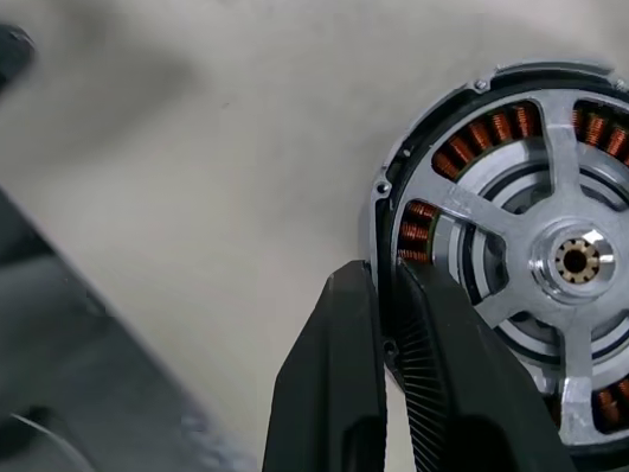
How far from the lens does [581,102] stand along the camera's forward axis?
0.094 metres

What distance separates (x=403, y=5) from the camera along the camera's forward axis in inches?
6.03

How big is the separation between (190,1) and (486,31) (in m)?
0.106

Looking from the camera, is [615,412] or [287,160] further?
[287,160]

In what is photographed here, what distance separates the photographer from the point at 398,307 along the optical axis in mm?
84

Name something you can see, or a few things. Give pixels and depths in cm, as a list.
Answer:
- motor housing (570, 259): 9.0 cm

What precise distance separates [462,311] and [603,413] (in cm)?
4.6

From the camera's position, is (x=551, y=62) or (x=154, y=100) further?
(x=154, y=100)

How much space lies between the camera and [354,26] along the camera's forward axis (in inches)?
6.16

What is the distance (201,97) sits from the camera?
16.3 cm

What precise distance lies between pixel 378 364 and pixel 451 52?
0.118 m

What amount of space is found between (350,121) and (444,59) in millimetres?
36

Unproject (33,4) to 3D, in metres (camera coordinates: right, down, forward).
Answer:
(-0.109, -0.090, 0.179)

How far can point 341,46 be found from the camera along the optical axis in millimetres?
156

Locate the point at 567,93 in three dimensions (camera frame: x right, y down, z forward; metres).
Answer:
(0.052, -0.029, 0.092)

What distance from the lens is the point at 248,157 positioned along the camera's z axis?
0.516ft

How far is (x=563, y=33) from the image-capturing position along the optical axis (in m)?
0.133
